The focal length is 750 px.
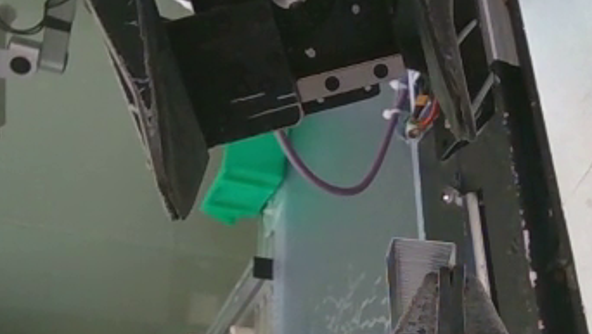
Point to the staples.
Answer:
[419, 258]

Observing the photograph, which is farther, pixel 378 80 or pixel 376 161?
pixel 376 161

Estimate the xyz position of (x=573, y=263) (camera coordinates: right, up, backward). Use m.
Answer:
(0.159, -0.056, -0.407)

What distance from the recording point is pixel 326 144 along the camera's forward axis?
2.867 feet

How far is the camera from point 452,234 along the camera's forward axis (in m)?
0.526

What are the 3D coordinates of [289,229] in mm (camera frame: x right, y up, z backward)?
(-3, -76, -930)

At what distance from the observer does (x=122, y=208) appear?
1802 millimetres

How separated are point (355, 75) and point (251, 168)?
708 mm

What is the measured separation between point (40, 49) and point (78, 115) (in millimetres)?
609

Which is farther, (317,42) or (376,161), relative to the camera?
(376,161)

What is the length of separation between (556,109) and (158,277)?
163.6 centimetres

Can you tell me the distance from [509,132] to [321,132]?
420 mm

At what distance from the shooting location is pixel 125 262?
193.4 centimetres

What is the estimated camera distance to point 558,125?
1.434 ft

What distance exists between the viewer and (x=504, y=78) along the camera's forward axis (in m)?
0.513

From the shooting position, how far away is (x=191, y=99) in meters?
0.297

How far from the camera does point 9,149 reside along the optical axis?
1682 mm

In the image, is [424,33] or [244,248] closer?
[424,33]
